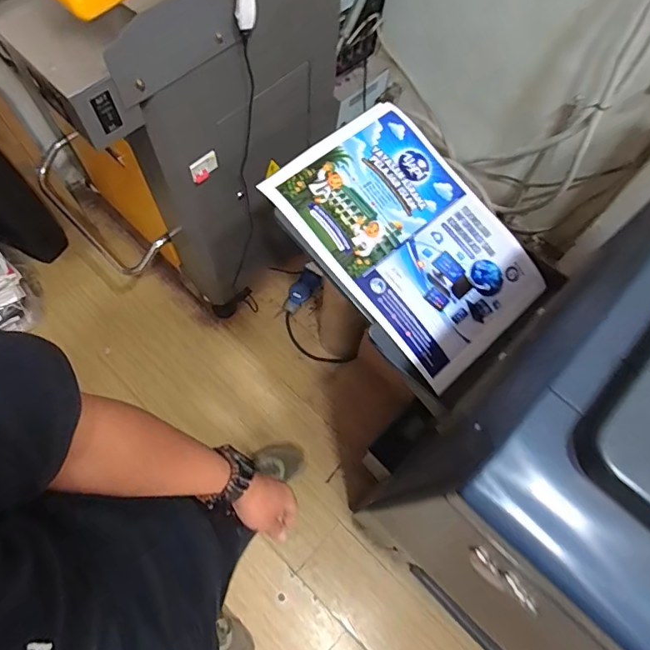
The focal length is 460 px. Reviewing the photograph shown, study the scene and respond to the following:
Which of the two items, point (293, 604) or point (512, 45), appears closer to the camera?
point (293, 604)

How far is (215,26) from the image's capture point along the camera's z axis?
73.0cm

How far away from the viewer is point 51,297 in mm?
1549

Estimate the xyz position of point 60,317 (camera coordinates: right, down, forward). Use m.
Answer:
(-0.887, -0.024, 1.517)

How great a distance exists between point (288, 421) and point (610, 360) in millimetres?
1125

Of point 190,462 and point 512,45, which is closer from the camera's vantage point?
point 190,462

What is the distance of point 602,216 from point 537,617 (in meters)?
1.103

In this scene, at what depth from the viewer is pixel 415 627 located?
48.11 inches

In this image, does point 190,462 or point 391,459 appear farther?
point 391,459

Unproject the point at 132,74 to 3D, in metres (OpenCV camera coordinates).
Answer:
(-0.289, -0.374, 0.681)

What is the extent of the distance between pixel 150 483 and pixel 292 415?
102.5 cm

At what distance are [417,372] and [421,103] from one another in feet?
4.328

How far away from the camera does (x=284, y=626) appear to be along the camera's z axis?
1.213m

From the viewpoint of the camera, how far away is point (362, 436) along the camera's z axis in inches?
54.73

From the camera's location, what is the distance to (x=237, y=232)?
1.187 meters

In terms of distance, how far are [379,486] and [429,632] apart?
0.418 meters

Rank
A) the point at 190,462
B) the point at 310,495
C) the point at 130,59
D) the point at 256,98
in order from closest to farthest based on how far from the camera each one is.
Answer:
the point at 190,462 → the point at 130,59 → the point at 256,98 → the point at 310,495

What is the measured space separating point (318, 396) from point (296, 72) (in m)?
0.909

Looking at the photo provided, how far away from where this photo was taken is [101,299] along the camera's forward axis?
155.5cm

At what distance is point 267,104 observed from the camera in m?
0.985

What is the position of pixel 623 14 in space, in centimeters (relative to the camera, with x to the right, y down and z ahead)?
(72.7, -75.7, 116.0)

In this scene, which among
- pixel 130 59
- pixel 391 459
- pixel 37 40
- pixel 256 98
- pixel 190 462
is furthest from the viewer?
pixel 391 459

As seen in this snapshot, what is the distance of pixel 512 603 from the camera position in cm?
114.0
